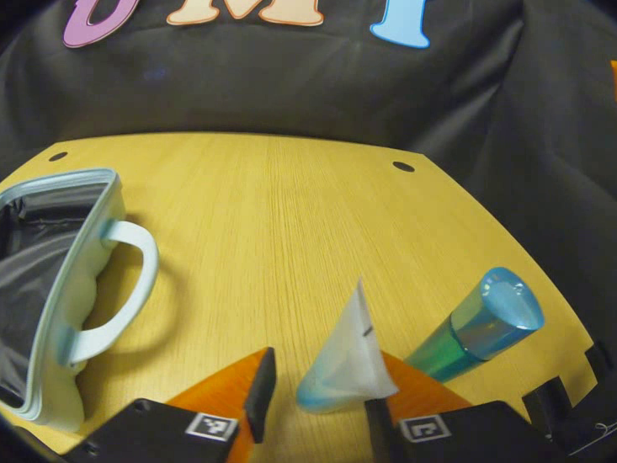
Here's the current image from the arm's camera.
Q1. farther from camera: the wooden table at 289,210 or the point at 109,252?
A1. the wooden table at 289,210

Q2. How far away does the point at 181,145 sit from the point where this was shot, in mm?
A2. around 488 mm

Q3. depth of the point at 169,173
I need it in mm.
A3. around 384 mm

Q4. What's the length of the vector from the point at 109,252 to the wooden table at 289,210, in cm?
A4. around 21.8 cm

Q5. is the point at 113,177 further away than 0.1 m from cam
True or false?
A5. true

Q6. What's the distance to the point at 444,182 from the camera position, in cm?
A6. around 52.2 cm

